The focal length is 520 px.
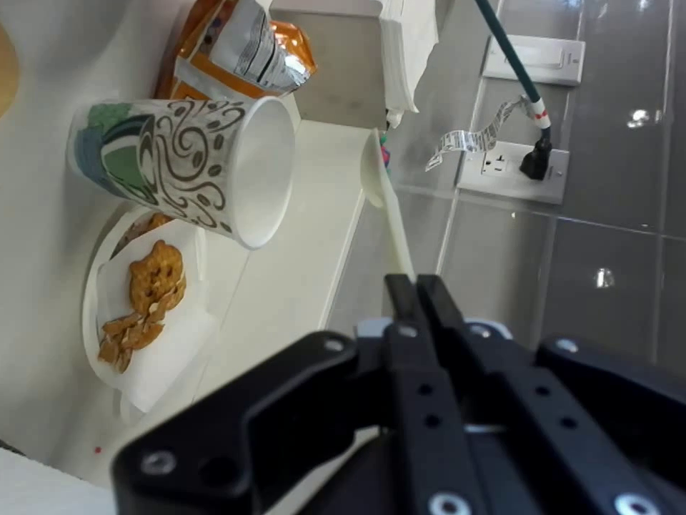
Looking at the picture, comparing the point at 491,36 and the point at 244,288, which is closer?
the point at 244,288

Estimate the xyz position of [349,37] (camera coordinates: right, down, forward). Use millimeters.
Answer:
(5, -214, 512)

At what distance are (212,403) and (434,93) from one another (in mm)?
622

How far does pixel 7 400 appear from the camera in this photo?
0.291 m

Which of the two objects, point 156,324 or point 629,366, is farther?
point 156,324

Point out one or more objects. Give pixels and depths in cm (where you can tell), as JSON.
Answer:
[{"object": "orange bag", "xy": [227, 61], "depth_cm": 35.6}, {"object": "white spoon", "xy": [389, 207]}, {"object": "cup", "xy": [181, 160], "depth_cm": 26.9}]

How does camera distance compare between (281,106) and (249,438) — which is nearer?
(249,438)

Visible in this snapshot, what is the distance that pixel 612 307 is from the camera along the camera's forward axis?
52.9 centimetres

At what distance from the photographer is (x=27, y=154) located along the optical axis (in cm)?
27.0

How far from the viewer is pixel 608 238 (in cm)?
55.8

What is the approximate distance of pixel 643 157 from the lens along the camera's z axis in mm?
596

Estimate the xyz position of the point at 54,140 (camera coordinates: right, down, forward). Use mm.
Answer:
(-161, -65, 285)

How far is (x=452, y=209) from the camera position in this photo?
0.590 metres

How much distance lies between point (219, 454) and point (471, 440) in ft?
0.143

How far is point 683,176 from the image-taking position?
1.914 feet

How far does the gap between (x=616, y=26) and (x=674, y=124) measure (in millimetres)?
159

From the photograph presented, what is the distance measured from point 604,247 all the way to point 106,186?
1.576ft

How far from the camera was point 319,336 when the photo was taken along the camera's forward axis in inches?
4.89
